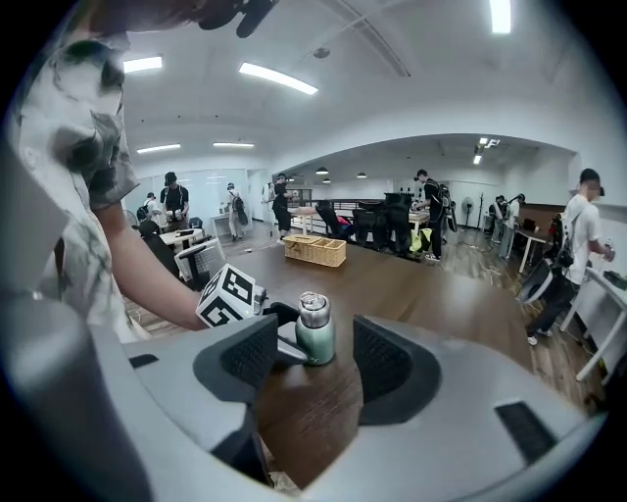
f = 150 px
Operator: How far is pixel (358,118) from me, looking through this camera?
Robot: 2591 millimetres
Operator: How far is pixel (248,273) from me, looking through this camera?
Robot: 626 millimetres
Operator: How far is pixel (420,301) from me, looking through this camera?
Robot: 390 millimetres
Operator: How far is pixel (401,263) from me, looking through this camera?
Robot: 655 millimetres
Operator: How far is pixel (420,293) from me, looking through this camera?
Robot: 427 millimetres
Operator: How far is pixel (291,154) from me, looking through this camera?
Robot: 4596 millimetres
